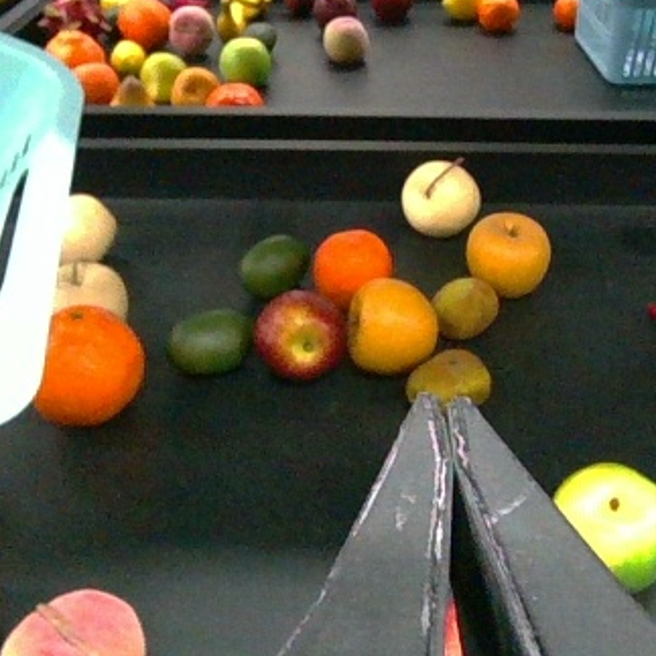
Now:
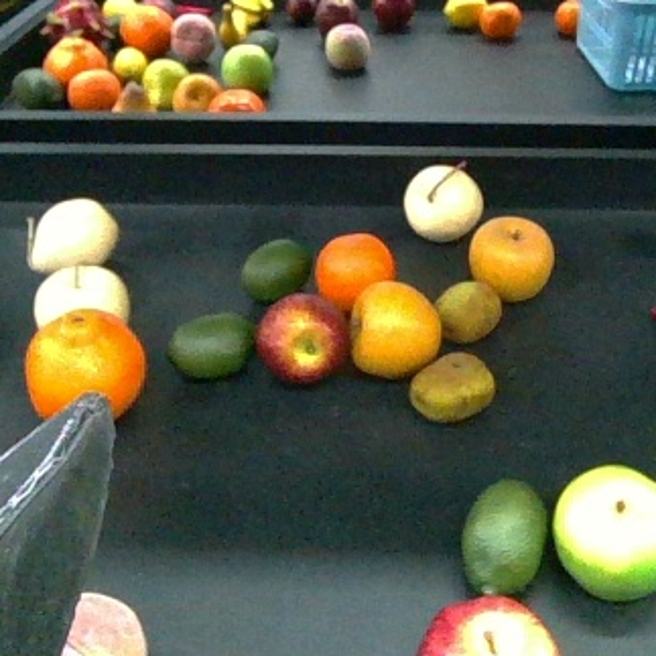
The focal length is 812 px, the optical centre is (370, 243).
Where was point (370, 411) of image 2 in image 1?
[367, 407]
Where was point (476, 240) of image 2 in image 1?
[473, 236]
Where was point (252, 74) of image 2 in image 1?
[250, 67]
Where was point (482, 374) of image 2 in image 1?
[478, 371]
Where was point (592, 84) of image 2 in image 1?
[590, 78]
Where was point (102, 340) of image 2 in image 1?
[100, 337]
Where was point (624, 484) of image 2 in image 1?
[618, 482]
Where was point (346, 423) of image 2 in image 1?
[343, 420]
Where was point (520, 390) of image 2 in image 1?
[516, 387]
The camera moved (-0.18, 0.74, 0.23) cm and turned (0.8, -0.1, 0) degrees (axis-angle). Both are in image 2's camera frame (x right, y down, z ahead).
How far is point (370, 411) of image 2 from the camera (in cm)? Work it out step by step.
Match in image 1: (367, 407)
Lens distortion: small
Without the rotation = (367, 407) rotated by (-0.8, 0.1, 0) degrees = (368, 419)
Parallax in y = 419 - 411 = 8 px, too small to triangulate
Depth ~ 69.0 cm
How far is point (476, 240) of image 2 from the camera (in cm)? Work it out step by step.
Match in image 1: (473, 236)
Lens distortion: small
Without the rotation = (473, 236) rotated by (-0.8, 0.1, 0) degrees = (474, 247)
Parallax in y = 247 - 240 = 7 px, too small to triangulate
Depth ~ 84.2 cm
